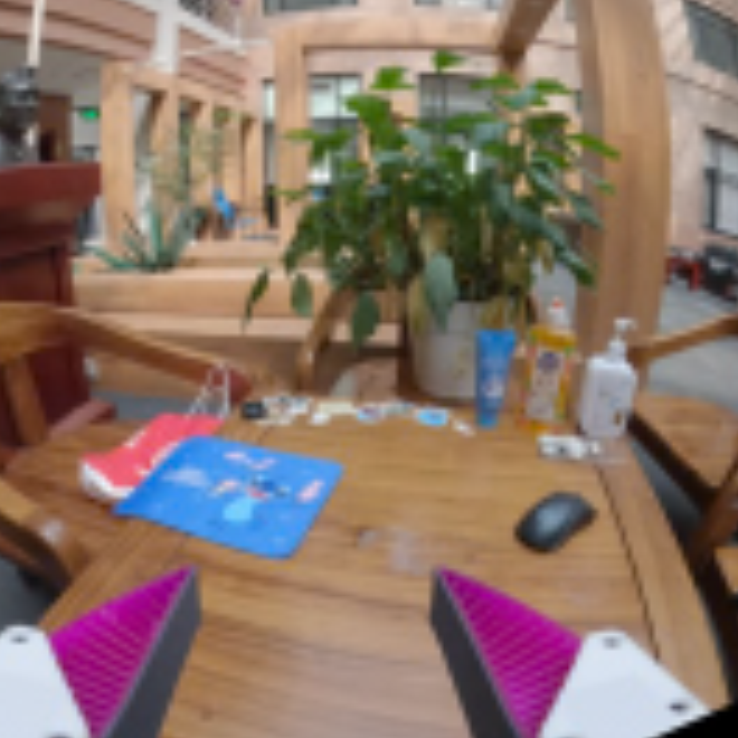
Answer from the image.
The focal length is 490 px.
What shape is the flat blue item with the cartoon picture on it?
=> Rectangular with rounded corners
i need the depth for the potted plant at pixel x=433, y=220
Give it in centimetres. Leave out the unit.
=> 111.8
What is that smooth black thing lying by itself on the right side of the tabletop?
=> It is a computer mouse.
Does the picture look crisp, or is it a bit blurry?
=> The picture is rather blurry, with fine details smeared out.
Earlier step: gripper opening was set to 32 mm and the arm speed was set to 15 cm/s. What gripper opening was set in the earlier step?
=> The gripper opening was set to 32 mm.
How far is the round wooden table at pixel x=315, y=623 from me, looking through this camera (centimetres)? Leave out the unit.
=> 41.0
